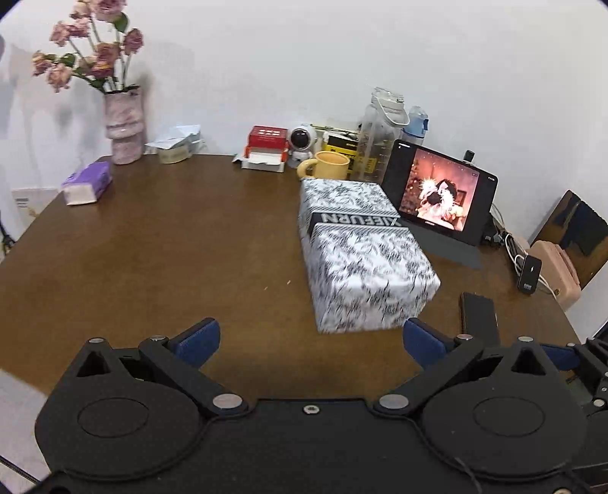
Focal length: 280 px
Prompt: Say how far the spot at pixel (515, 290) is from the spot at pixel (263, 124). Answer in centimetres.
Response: 78.5

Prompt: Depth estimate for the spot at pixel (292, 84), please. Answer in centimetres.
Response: 68.5

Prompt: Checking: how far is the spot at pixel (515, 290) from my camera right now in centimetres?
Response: 49.4

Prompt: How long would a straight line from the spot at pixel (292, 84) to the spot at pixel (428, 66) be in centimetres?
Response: 40.4

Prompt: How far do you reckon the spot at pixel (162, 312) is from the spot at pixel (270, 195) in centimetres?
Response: 35.6

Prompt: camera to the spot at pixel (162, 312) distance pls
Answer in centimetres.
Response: 34.9

